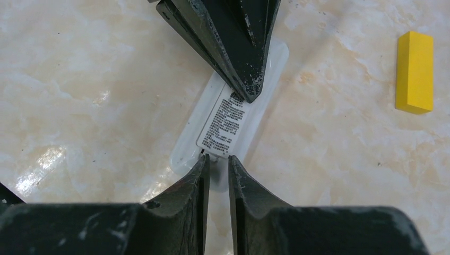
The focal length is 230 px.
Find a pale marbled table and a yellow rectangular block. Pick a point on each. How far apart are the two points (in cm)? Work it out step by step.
Pale marbled table: pixel (80, 79), depth ~ 17.5 cm
Yellow rectangular block: pixel (414, 71), depth ~ 20.4 cm
Gap in the image plane ~ 28.2 cm
Depth gap = 20.4 - 17.5 = 2.9 cm
Distance = sqrt(gap in the image plane**2 + depth gap**2) = sqrt(28.2**2 + 2.9**2) = 28.3 cm
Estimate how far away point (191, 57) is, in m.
0.19
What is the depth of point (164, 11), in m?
0.13
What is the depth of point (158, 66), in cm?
18.6
